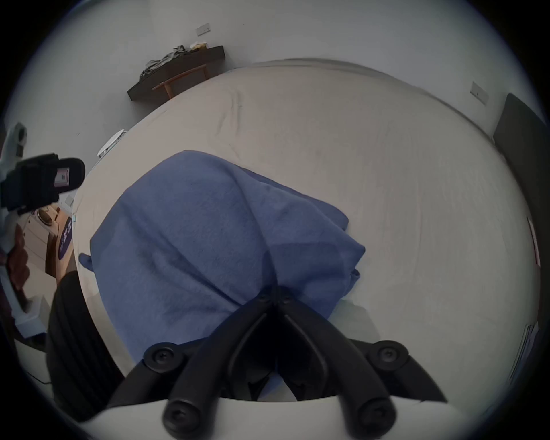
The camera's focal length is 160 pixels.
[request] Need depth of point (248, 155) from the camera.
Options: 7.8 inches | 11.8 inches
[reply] 7.8 inches
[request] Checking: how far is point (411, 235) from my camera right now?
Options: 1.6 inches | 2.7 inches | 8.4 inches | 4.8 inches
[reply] 4.8 inches
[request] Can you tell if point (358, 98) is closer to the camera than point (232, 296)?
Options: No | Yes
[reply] No
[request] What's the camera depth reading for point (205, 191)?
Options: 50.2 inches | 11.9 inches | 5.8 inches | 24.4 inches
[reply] 5.8 inches
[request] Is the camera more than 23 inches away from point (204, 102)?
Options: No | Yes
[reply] No
